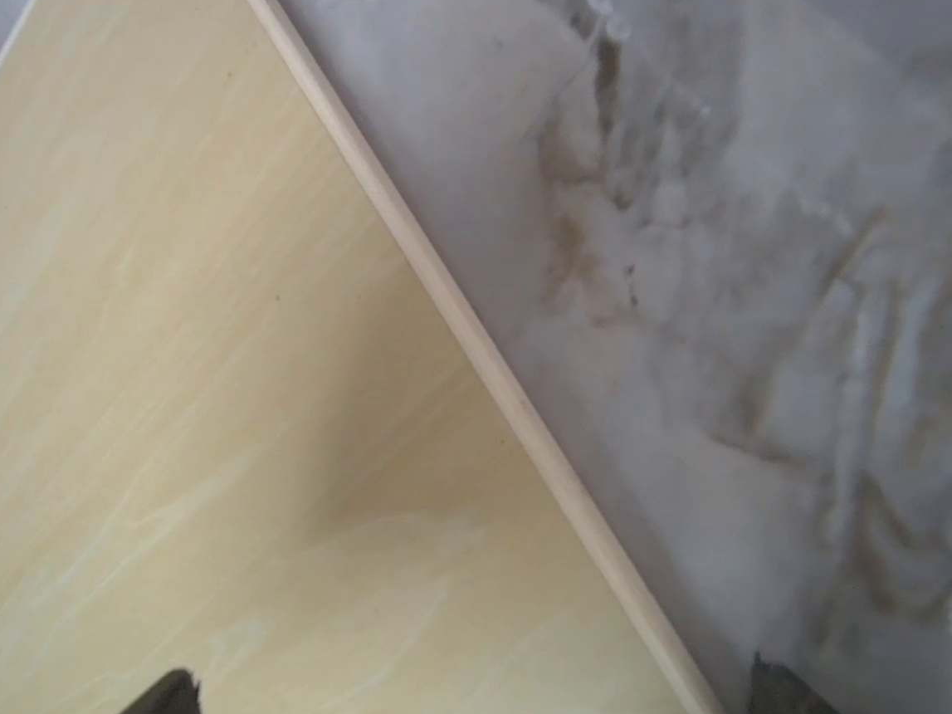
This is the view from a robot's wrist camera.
Estimate the distance between the fingertips and the large pale board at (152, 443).
[a] 10 cm
[b] 32 cm
[c] 18 cm
a

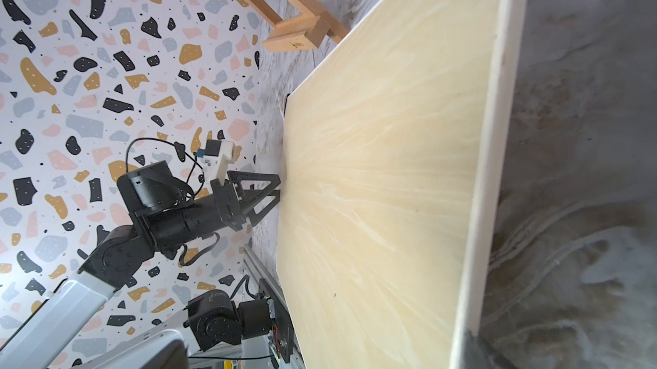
Estimate the distance between the fingertips and the small light-orange wooden A-frame easel.
[a] 67 cm
[b] 31 cm
[c] 46 cm
[d] 97 cm
b

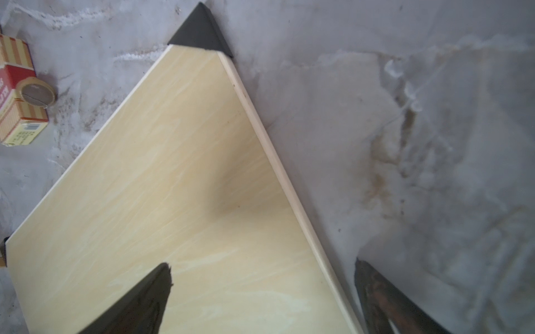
Estimate the distance between the fingertips and the large pale board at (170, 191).
[a] 5 cm
[b] 9 cm
b

